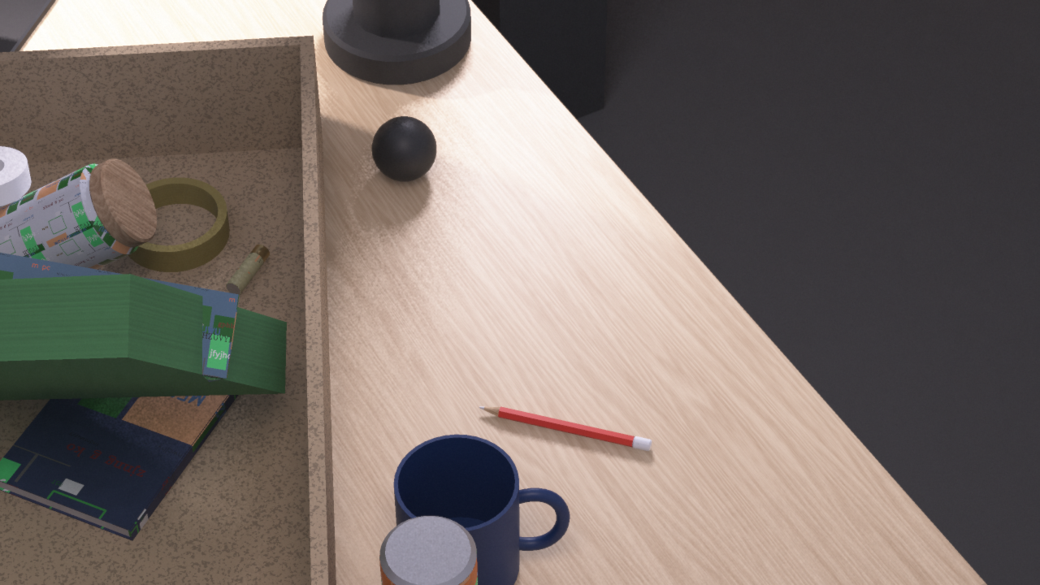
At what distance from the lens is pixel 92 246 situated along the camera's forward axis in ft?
5.627

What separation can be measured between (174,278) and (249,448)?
0.201m

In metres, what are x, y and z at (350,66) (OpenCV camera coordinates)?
(-0.155, -0.207, 1.991)

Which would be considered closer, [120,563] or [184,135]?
[120,563]

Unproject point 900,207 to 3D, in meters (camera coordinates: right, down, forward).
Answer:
(0.532, -0.119, 3.037)

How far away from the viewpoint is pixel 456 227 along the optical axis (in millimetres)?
1865

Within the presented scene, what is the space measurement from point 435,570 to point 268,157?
1.902 feet

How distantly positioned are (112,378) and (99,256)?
8.11 inches

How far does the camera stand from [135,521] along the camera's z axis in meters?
1.623

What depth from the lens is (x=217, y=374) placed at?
151.9 cm

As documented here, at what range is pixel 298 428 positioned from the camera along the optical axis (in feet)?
5.588

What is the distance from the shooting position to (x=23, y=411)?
5.630ft

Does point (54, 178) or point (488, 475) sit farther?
point (54, 178)

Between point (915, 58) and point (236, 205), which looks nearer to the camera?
point (236, 205)

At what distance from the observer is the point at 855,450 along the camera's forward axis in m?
1.691

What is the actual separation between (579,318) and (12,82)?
20.65 inches

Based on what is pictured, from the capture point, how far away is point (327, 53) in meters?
2.019
